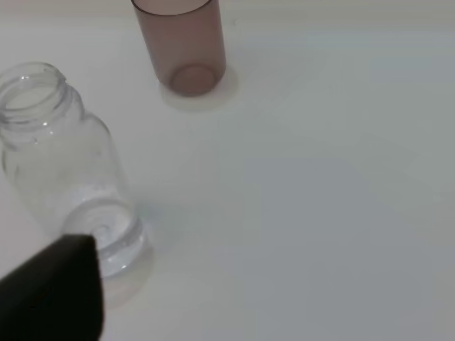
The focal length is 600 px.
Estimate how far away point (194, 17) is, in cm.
48.2
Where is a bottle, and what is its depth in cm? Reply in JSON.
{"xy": [64, 163], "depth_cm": 35.3}
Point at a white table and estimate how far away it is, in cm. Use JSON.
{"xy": [405, 163], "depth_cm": 48.3}
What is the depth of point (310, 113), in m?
0.525
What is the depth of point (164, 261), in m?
0.428
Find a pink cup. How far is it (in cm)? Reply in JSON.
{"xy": [181, 32], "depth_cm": 48.6}
